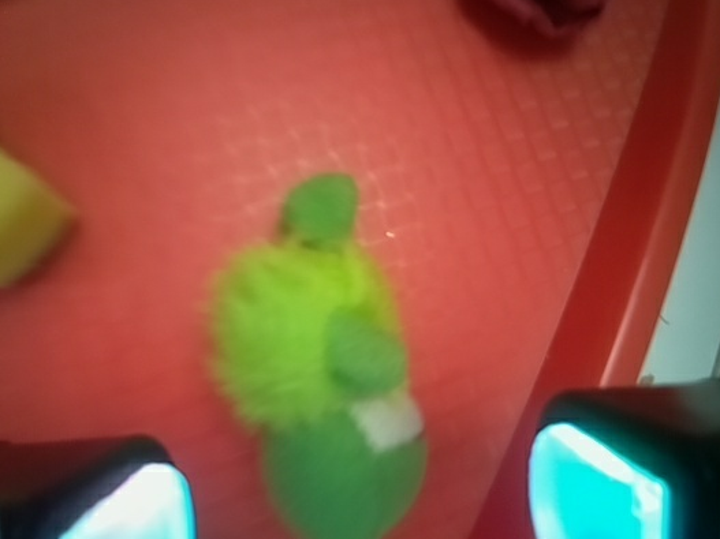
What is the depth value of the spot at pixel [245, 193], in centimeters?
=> 11.4 cm
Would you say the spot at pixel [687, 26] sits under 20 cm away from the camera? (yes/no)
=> yes
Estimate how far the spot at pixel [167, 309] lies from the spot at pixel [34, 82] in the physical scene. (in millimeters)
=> 66 mm
